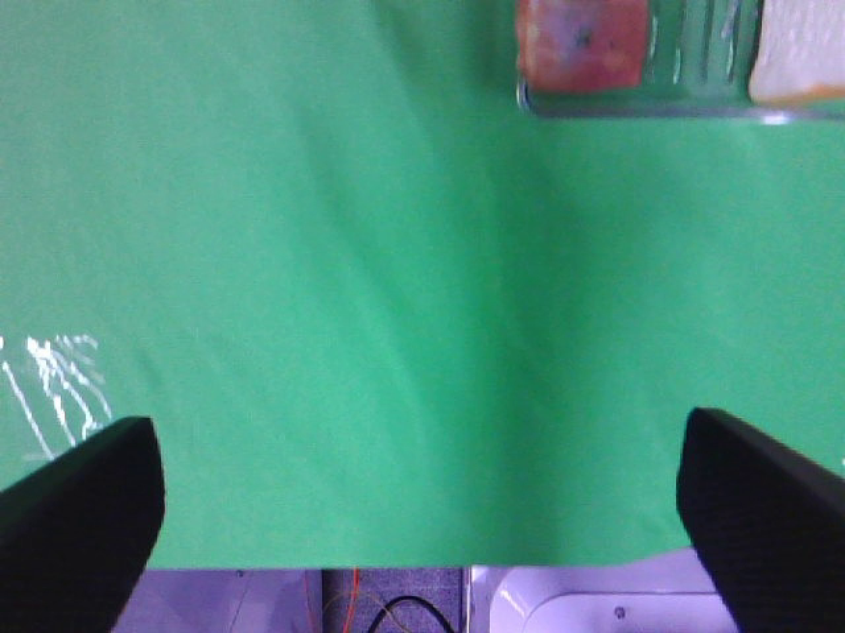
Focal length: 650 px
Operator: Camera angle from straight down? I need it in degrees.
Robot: 17
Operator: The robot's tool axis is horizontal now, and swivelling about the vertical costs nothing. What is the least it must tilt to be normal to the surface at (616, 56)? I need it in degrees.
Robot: 87
